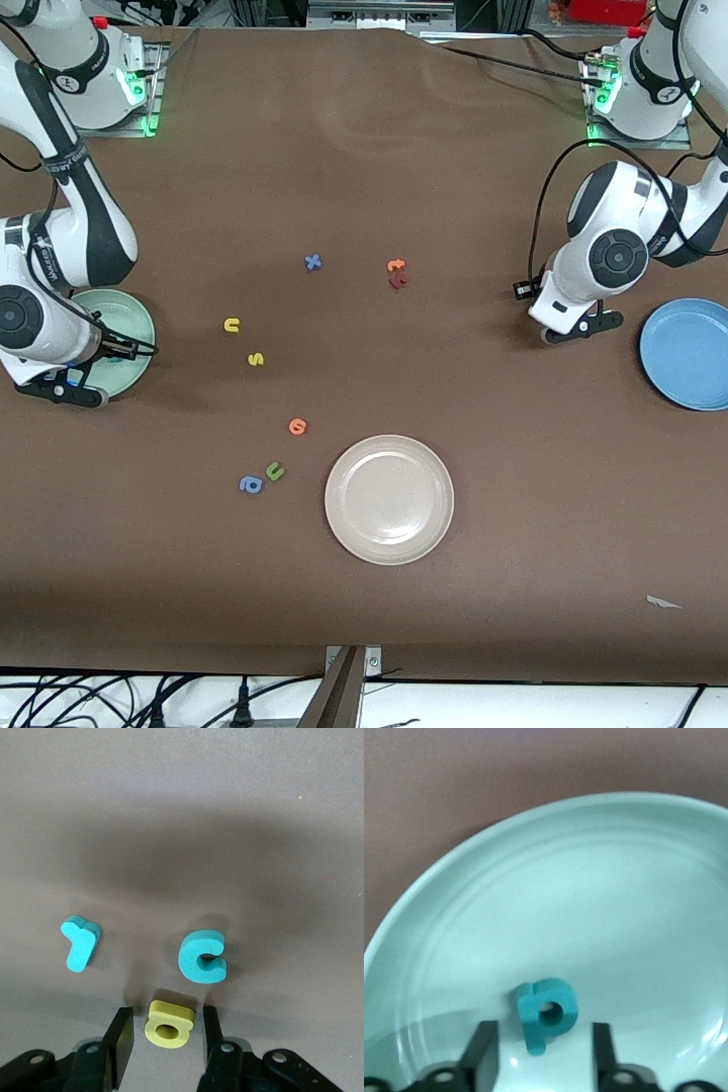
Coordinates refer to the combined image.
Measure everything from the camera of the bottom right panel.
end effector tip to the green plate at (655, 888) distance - 78 millimeters
